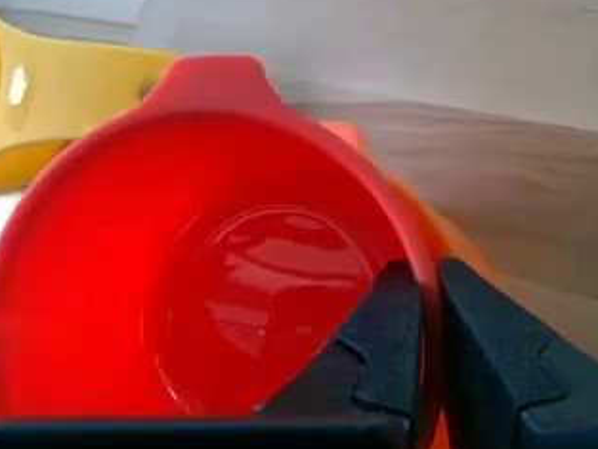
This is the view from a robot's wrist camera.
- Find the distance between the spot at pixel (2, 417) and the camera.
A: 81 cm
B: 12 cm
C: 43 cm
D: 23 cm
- B
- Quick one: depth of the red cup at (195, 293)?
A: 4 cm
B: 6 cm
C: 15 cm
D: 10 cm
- C
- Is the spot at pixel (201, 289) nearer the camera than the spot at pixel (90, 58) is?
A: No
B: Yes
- B
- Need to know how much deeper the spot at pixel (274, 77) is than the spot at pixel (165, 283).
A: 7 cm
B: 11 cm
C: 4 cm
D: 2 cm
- A
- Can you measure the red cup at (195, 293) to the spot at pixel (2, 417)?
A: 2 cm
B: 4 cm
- B
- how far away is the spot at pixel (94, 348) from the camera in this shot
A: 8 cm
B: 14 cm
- B
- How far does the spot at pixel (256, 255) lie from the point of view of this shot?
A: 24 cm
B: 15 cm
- B
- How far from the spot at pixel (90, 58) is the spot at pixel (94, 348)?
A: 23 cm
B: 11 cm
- B
